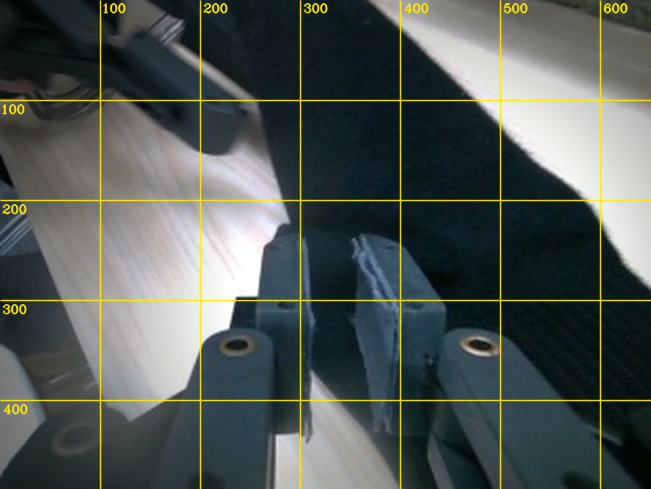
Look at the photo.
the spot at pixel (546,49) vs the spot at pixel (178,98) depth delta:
2.8 centimetres
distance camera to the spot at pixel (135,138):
19.9 centimetres
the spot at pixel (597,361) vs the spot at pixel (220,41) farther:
the spot at pixel (220,41)
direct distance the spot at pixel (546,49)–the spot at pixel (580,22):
1.4 centimetres
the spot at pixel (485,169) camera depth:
11.0 centimetres
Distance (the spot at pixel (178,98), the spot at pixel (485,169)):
8.4 centimetres
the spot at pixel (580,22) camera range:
15.4 centimetres
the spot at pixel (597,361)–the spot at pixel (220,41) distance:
13.8 centimetres
